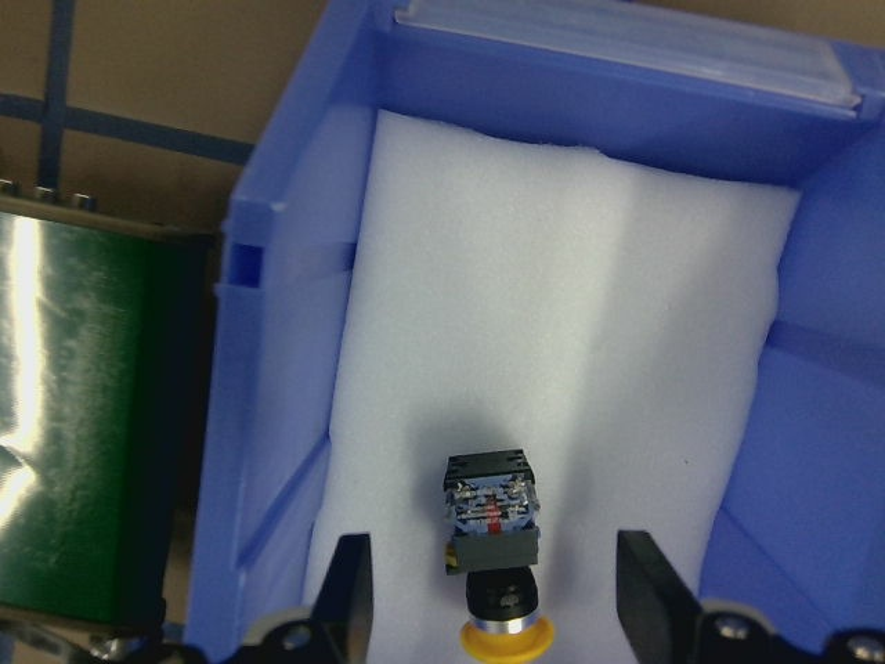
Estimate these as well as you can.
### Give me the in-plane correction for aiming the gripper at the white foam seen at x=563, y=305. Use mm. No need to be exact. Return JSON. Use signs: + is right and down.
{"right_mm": 36, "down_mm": -58}

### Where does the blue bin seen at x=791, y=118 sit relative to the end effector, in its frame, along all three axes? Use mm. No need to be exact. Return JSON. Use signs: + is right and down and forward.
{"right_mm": 107, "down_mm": -126, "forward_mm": 76}

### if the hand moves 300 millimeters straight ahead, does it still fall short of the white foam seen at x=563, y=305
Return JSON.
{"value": false}

